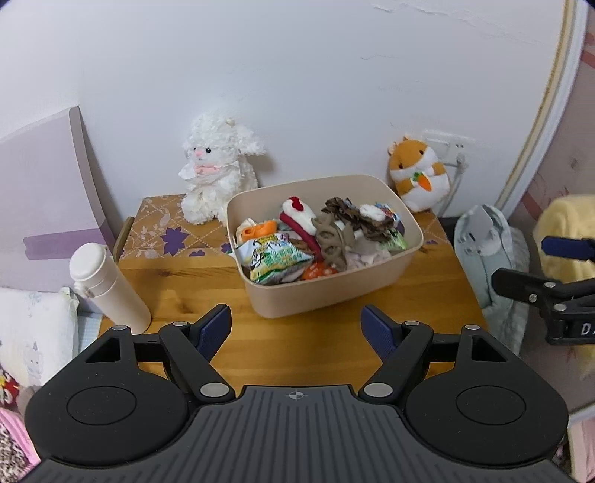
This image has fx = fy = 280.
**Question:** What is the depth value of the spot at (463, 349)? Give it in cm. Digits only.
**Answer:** 7.2

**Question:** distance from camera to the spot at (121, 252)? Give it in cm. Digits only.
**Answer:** 54.2

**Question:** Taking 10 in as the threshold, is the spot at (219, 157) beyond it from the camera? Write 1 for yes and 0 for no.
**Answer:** 1

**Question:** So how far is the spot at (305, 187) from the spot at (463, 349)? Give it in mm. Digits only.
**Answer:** 461

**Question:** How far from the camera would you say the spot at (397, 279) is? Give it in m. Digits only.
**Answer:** 0.467

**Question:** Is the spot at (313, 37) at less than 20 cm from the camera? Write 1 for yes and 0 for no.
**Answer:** 0

